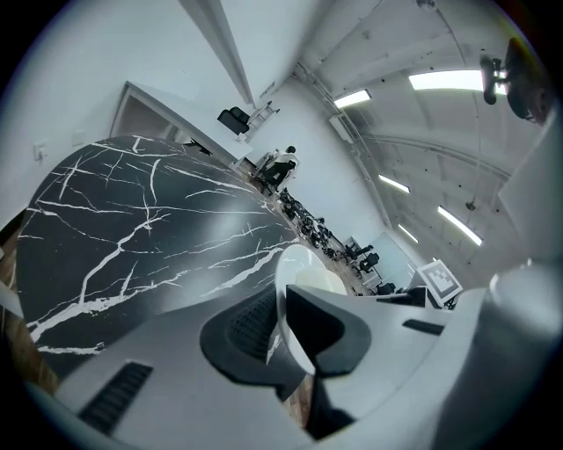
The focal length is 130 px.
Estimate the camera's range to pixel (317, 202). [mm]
Estimated at 4990 mm.

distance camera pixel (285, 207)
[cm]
The camera is 345 cm from pixel (285, 207).

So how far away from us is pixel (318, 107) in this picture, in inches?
Roughly 130 in.

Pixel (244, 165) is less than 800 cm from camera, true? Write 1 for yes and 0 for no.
1

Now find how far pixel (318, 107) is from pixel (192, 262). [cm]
About 495 cm.

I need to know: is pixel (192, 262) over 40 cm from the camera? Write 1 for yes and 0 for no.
0

